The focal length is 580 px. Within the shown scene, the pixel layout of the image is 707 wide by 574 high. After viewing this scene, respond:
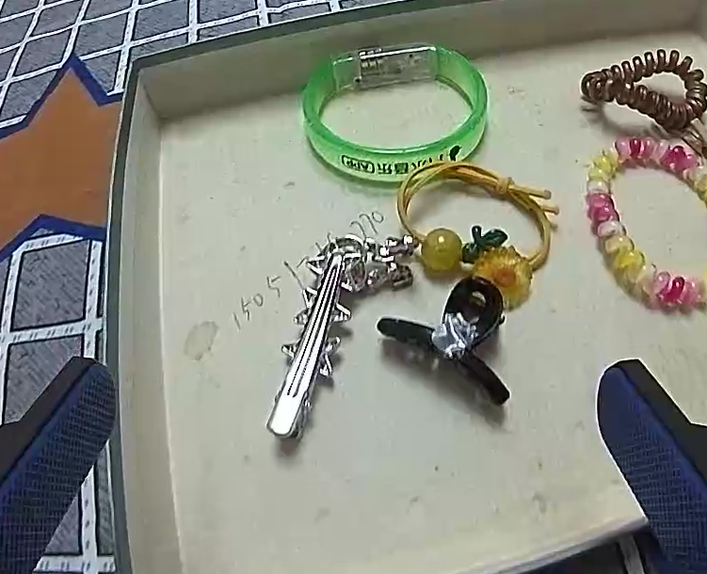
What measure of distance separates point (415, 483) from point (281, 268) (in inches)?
3.38

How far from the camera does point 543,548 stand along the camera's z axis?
0.15m

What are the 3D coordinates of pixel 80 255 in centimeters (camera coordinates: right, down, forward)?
(-10.9, -1.0, 21.4)

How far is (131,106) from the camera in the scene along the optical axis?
21.0cm

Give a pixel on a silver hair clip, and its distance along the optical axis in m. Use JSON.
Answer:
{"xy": [315, 339], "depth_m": 0.179}

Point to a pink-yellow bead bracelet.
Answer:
(658, 221)

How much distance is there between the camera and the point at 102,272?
0.685 feet

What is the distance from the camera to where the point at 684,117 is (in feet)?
0.68

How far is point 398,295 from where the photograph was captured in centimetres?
19.0

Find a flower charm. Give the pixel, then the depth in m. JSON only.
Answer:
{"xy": [504, 276], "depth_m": 0.180}

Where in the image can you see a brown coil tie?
[644,89]

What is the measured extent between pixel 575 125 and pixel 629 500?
14.9 cm

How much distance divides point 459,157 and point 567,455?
0.11 m

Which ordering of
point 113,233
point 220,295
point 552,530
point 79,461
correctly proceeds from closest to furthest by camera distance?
point 79,461 → point 552,530 → point 113,233 → point 220,295

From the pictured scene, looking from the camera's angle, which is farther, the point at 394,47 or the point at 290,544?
the point at 394,47

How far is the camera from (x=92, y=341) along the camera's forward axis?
0.20 metres

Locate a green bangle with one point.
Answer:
[394,108]

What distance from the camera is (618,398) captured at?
0.326 feet

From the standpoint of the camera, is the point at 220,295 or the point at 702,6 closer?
the point at 220,295

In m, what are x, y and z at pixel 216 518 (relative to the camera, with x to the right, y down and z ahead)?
(-0.040, 0.070, 0.160)

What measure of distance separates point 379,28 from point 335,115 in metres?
0.04

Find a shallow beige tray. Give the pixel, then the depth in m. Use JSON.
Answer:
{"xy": [254, 513], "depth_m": 0.160}

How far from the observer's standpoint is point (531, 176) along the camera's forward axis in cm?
21.0
